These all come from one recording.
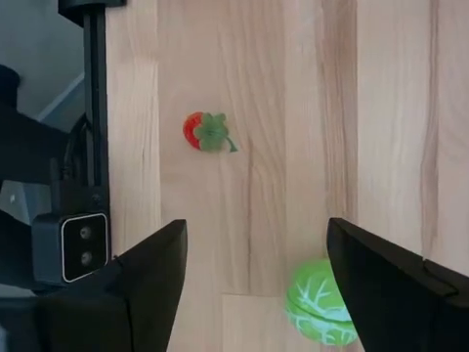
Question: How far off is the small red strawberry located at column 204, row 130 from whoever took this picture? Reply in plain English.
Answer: From the lens, the small red strawberry located at column 204, row 130 is about 21.1 centimeters away.

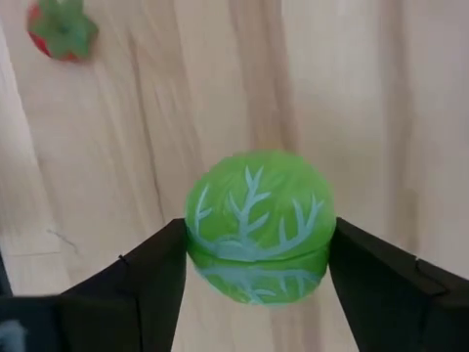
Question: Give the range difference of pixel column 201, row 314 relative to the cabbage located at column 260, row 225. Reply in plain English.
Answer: Compared with the cabbage located at column 260, row 225, pixel column 201, row 314 is farther from the lens by 7.9 centimeters.

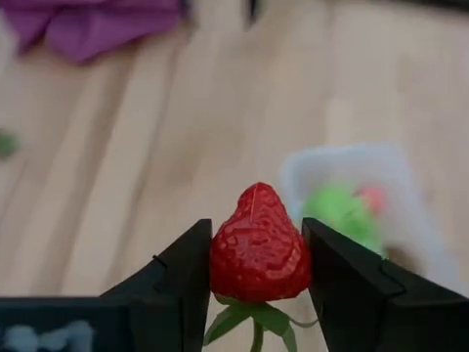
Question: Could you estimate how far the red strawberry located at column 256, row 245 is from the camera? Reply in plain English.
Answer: The estimated depth of the red strawberry located at column 256, row 245 from the camera is 8.5 centimeters.

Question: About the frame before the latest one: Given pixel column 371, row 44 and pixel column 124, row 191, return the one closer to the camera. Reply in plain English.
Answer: Between pixel column 371, row 44 and pixel column 124, row 191, the lens is nearest to pixel column 371, row 44.

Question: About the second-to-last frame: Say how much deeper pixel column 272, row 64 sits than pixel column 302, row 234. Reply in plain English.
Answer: Pixel column 272, row 64 sits deeper in the scene than pixel column 302, row 234, by 4.8 centimeters.

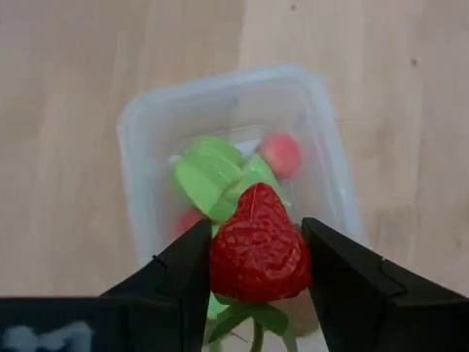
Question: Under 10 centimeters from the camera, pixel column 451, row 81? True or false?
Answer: False.

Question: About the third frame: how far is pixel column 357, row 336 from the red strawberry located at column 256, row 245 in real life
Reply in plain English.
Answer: The estimated distance from pixel column 357, row 336 to the red strawberry located at column 256, row 245 is 3.1 centimeters.

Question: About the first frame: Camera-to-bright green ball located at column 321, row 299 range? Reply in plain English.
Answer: From where the picture was taken, the bright green ball located at column 321, row 299 is about 17.6 centimeters away.

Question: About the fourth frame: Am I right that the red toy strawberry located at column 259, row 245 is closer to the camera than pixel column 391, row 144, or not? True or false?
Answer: True.

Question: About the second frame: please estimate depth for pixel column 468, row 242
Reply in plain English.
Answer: The camera is separated from pixel column 468, row 242 by 13.9 centimeters.

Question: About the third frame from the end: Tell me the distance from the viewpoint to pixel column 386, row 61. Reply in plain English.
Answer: Pixel column 386, row 61 has a depth from the camera of 13.1 centimeters.

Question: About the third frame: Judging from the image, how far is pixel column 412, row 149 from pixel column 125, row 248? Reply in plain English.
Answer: The actual distance between pixel column 412, row 149 and pixel column 125, row 248 is close to 32.4 centimeters.

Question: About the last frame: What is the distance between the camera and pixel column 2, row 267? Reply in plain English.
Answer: The camera sees pixel column 2, row 267 at a depth of 21.6 centimeters.

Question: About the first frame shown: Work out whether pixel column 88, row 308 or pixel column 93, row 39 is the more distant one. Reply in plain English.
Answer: Of the pair pixel column 88, row 308 and pixel column 93, row 39, the one farther out is pixel column 93, row 39.

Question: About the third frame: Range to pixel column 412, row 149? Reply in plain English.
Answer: Along the camera's viewing axis, pixel column 412, row 149 is 36.2 centimeters out.

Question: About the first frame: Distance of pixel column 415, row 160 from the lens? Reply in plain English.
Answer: The photo places pixel column 415, row 160 at a depth of 20.1 centimeters.

